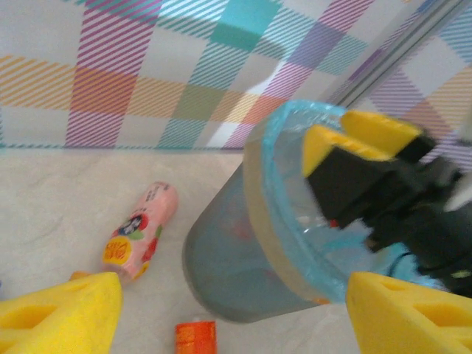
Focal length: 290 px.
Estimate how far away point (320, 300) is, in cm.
29.6
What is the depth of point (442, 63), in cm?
58.0
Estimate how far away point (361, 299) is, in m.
0.084
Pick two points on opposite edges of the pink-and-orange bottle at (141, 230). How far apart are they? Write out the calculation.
Real size ≈ 5.8 cm
Endpoints: (125, 222), (158, 240)
Size in the image = √((158 − 125)² + (240 − 222)²) = 38 px
